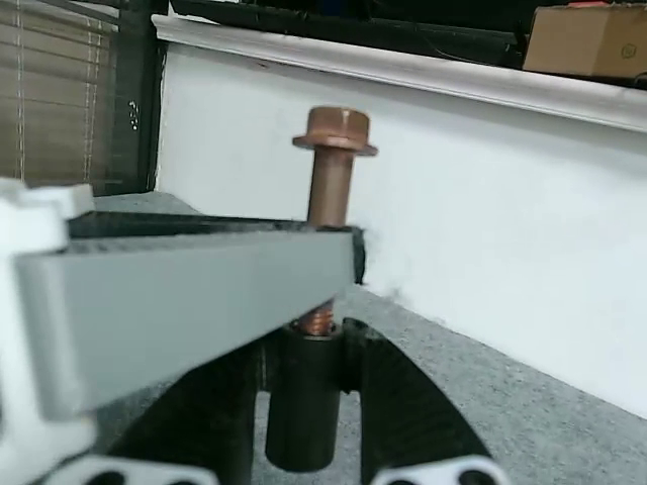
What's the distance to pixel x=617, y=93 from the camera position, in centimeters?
35.1 cm.
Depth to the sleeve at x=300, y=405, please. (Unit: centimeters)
11.2 cm.
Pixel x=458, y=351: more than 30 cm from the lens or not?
Yes.
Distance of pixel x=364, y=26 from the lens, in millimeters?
494 mm.
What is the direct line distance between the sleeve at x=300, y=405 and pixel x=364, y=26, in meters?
0.472 m.
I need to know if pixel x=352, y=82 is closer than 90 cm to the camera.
Yes.
